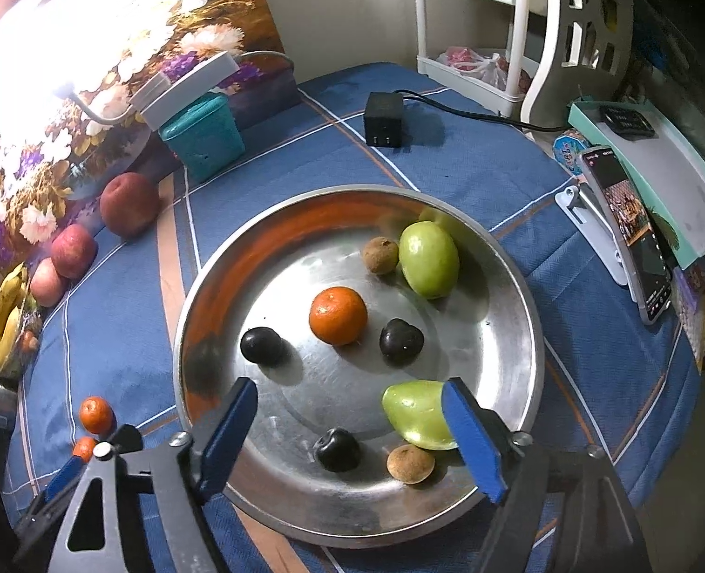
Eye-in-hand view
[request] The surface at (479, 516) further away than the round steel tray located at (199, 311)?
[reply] No.
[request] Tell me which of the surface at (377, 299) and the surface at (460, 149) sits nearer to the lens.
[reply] It's the surface at (377, 299).
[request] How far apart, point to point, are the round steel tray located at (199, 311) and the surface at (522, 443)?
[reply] Approximately 20.1 centimeters.
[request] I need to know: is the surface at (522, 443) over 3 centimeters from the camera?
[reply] Yes.
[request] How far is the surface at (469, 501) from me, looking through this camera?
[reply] That's 10.7 centimeters.
